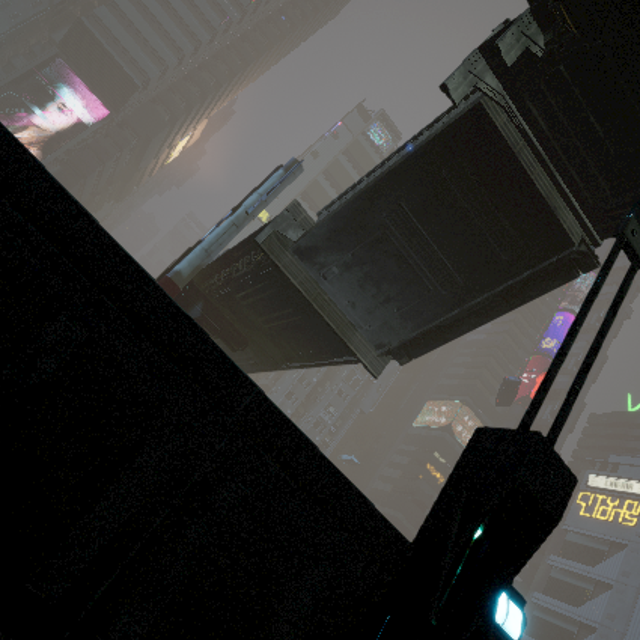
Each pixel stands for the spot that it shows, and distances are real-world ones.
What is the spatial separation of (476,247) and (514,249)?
88 cm

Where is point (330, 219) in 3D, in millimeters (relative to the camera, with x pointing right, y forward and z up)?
(212, 13067, 2676)

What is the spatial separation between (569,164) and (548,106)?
57.7 inches

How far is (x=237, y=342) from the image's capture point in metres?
19.4

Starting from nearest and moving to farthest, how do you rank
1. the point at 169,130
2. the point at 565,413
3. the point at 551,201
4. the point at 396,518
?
the point at 565,413 → the point at 551,201 → the point at 169,130 → the point at 396,518

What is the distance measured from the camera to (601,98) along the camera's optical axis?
9.55 m

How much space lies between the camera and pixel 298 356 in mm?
18047

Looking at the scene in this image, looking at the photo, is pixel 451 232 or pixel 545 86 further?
pixel 451 232

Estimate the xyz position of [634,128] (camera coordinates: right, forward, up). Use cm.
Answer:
(572, 961, 350)

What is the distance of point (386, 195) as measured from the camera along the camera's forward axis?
40.9 feet

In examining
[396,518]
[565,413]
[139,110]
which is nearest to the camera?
[565,413]

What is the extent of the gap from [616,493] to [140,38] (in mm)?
88803

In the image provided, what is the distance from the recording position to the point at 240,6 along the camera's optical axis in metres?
63.3

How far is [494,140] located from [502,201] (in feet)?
4.66

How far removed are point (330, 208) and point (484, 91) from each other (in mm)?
4956

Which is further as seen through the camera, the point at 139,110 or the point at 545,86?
the point at 139,110

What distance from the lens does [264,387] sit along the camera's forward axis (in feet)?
246

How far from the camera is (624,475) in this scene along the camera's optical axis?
250 feet

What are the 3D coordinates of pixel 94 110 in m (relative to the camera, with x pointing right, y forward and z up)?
(-33.78, 69.54, 31.01)

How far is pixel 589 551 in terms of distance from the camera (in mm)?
70918

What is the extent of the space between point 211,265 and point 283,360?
4744 millimetres

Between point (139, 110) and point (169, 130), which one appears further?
point (169, 130)

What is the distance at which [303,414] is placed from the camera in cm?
6868
